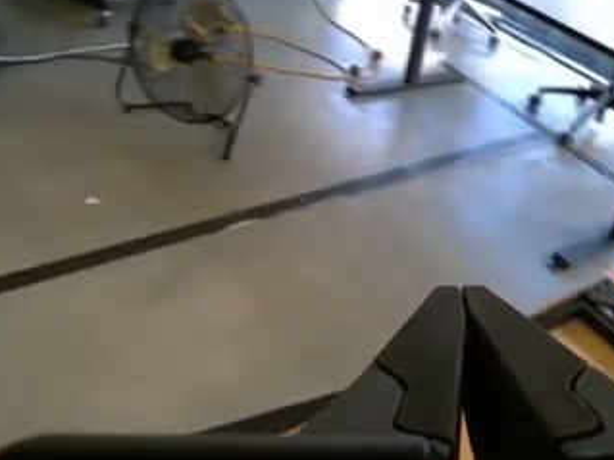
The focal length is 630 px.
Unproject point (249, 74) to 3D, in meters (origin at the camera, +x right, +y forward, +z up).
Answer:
(-0.220, 2.504, 0.619)

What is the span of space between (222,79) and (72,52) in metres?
0.923

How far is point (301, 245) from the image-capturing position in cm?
217.9

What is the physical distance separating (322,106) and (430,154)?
0.582m

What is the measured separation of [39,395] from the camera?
161.9 centimetres

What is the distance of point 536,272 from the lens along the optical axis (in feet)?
7.234

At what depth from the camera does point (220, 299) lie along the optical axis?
193.9cm

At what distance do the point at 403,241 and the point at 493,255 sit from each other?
34.6cm

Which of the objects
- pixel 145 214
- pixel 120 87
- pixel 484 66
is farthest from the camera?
pixel 484 66

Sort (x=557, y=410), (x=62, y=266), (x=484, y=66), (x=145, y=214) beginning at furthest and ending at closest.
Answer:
(x=484, y=66) > (x=145, y=214) > (x=62, y=266) > (x=557, y=410)

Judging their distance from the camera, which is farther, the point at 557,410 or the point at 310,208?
the point at 310,208

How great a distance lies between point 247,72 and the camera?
250.4 centimetres

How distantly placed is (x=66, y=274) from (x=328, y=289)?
77.5 centimetres

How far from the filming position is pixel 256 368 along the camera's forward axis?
68.80 inches

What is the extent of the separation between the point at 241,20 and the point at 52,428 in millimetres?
1592

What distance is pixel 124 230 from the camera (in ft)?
7.011

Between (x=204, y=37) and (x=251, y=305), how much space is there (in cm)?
115.9

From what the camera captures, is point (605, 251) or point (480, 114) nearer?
point (605, 251)

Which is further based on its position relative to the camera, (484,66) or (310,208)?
(484,66)

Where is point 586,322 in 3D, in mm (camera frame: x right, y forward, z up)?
(359, 763, -120)

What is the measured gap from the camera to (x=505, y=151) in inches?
113.32

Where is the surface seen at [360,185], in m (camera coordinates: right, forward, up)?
(0.225, 2.516, 0.180)

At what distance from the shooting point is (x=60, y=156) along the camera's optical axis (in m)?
2.414
